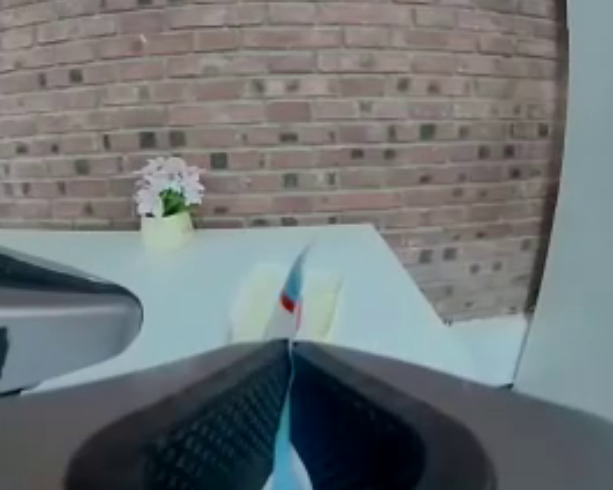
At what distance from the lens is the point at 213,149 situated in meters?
0.802

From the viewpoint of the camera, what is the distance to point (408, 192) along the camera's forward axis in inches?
35.13

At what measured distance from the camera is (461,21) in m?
0.720

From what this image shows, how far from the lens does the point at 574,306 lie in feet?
2.797

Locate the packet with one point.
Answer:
(281, 479)

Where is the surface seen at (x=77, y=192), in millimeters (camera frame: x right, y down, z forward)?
(-608, -119, 817)

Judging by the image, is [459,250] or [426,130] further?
[459,250]

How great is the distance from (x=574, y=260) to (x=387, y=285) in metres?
0.631

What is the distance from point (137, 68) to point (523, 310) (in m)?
1.377

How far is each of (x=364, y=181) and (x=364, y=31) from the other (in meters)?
0.372

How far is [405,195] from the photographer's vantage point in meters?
0.894

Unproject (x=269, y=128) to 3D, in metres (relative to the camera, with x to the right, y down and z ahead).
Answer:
(-0.088, -0.277, 0.793)

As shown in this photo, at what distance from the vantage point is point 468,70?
77.3 centimetres

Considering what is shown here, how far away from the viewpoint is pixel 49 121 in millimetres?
733

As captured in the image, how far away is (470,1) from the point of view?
0.699 m

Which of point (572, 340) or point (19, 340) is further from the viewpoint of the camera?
point (572, 340)

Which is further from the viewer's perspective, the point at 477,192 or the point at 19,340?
the point at 477,192

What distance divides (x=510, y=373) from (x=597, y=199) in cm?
73.7
